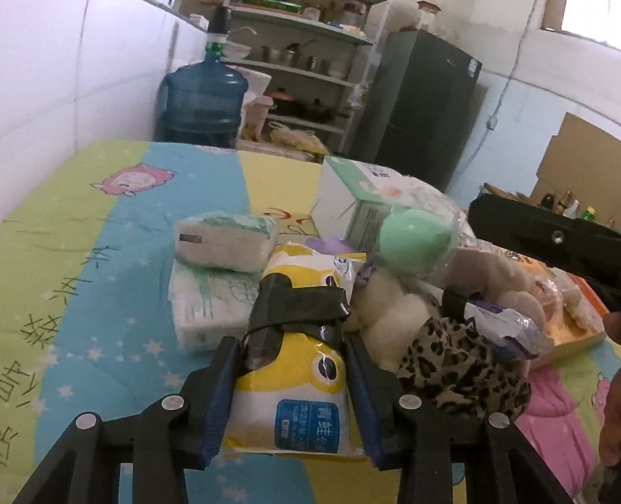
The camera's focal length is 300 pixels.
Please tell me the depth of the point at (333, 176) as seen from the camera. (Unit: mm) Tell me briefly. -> The point at (333, 176) sits 245 millimeters from the camera.
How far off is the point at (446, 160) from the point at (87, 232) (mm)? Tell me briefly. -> Measured in 3D, the distance from the point at (87, 232) to the point at (446, 160) is 2347 millimeters.
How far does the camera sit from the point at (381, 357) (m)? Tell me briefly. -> The z-distance from the camera to the point at (381, 357) is 0.154 meters.
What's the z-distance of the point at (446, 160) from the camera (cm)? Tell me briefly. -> The camera is separated from the point at (446, 160) by 207.6 centimeters.
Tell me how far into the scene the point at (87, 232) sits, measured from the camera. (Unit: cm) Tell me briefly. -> The depth of the point at (87, 232) is 19.3 centimeters.
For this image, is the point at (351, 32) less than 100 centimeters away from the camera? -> No.
